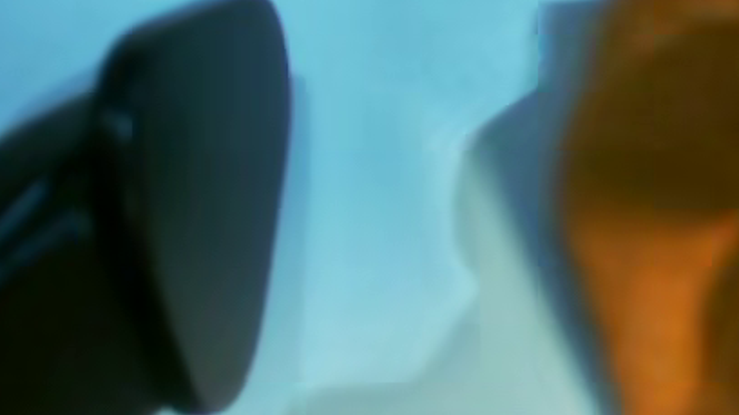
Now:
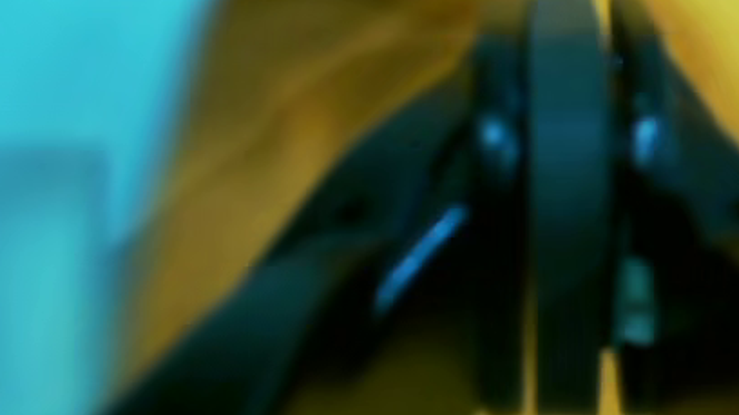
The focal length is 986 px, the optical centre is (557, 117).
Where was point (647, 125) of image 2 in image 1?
on the gripper
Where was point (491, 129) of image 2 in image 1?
on the gripper
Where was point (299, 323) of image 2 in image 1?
on the gripper
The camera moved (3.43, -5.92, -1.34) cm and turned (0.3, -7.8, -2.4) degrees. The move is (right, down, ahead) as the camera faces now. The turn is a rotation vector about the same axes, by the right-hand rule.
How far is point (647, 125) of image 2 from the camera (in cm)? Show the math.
In image 1: it moves with the camera, so can't triangulate
Depth: about 9.6 cm
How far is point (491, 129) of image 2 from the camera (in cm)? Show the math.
In image 1: it moves with the camera, so can't triangulate
Depth: about 9.6 cm
